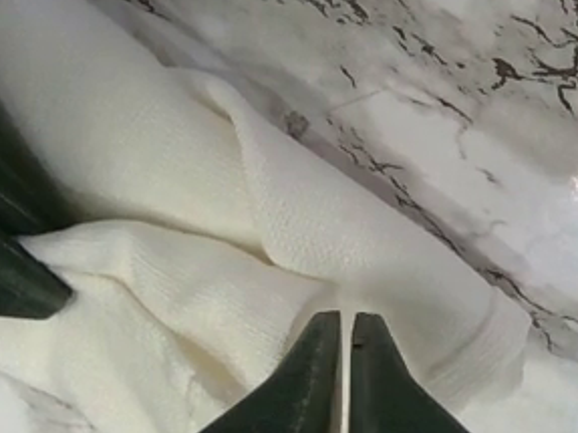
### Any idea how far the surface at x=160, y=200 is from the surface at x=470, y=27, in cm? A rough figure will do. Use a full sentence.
The segment joining the surface at x=160, y=200 and the surface at x=470, y=27 has a length of 7 centimetres.

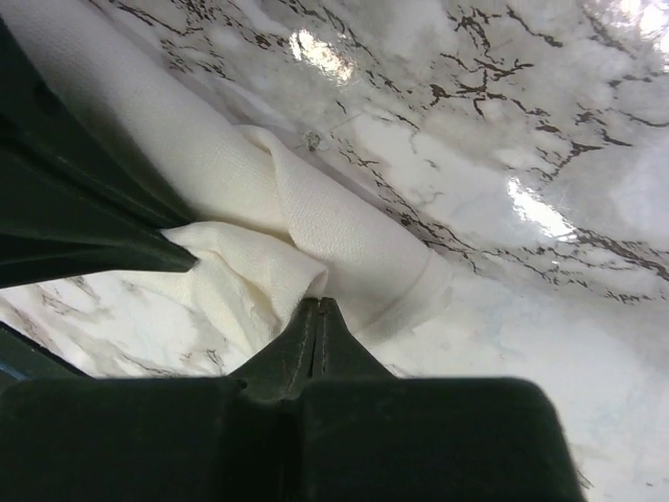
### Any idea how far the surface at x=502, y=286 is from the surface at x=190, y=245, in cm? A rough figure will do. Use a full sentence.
The segment joining the surface at x=502, y=286 and the surface at x=190, y=245 has a length of 11 centimetres.

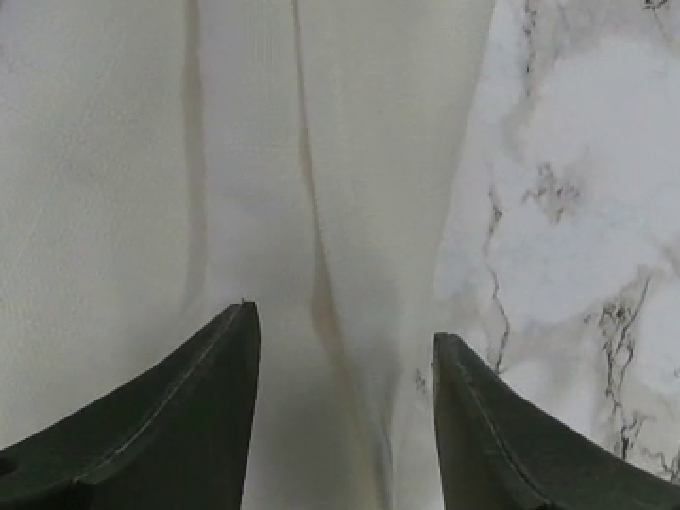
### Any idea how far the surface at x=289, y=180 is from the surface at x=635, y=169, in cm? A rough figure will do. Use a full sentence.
The segment joining the surface at x=289, y=180 and the surface at x=635, y=169 has a length of 10 centimetres.

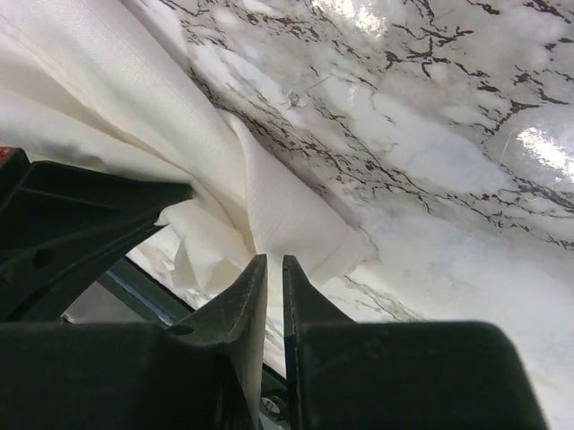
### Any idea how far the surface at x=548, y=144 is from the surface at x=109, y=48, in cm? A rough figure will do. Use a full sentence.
The segment joining the surface at x=548, y=144 and the surface at x=109, y=48 has a length of 17 centimetres.

